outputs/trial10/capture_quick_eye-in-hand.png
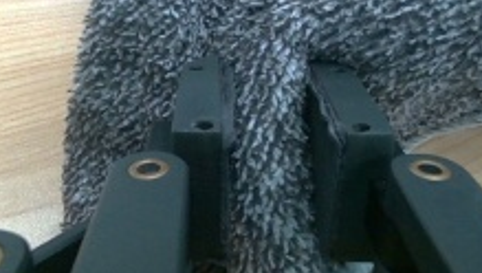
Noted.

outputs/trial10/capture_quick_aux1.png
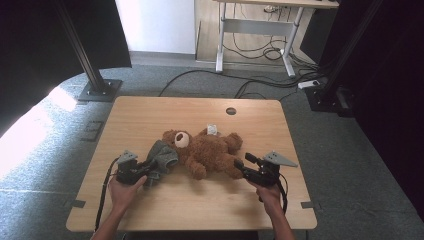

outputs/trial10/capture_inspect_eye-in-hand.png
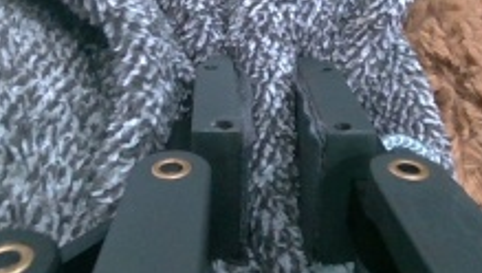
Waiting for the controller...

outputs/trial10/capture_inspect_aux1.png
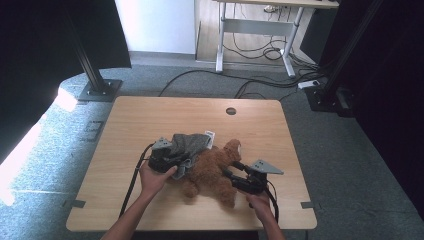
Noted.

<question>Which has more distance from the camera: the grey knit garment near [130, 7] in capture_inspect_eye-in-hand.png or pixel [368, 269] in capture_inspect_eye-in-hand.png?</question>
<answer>the grey knit garment near [130, 7] in capture_inspect_eye-in-hand.png</answer>
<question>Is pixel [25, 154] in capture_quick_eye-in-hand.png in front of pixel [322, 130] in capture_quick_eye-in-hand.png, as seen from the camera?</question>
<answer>no</answer>
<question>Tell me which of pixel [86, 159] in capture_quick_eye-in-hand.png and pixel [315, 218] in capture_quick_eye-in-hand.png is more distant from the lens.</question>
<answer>pixel [86, 159] in capture_quick_eye-in-hand.png</answer>
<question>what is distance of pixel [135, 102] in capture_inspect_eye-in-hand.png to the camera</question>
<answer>3.8 in</answer>
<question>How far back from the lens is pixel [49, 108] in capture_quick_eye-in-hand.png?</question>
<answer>6.4 in</answer>
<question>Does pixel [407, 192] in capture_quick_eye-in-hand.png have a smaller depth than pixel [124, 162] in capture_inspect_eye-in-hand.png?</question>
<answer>yes</answer>
